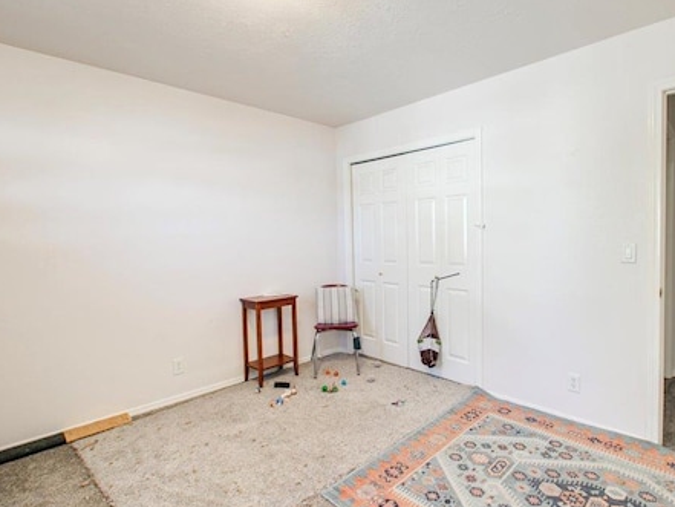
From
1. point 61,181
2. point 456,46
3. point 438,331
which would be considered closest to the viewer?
point 456,46

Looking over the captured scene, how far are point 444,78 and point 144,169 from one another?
231cm

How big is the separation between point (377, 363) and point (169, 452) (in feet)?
6.16

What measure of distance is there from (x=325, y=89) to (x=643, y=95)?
84.5 inches

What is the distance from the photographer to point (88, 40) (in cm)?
237

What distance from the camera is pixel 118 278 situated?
285 cm

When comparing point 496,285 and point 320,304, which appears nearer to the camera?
point 496,285

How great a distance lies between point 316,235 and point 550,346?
94.3 inches

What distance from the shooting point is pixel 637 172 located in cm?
195

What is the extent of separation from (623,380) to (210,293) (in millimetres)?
3022

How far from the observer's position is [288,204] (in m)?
3.70

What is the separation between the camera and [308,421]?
8.44 feet

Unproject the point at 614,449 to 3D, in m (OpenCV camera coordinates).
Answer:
(1.57, 1.11, 1.92)

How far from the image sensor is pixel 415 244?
3.33 metres

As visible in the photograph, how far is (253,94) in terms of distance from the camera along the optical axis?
10.3ft

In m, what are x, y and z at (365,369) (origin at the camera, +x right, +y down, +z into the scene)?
(0.28, 1.09, 3.48)

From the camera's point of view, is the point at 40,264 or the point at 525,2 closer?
the point at 525,2

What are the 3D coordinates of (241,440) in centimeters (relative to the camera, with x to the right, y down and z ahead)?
(-57, 116, 242)

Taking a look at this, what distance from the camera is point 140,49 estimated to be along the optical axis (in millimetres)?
2453

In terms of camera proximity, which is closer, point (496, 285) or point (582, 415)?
point (582, 415)

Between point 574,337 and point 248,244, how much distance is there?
267 cm

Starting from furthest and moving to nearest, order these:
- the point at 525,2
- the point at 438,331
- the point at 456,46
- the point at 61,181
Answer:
1. the point at 438,331
2. the point at 61,181
3. the point at 456,46
4. the point at 525,2

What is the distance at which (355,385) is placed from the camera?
123 inches
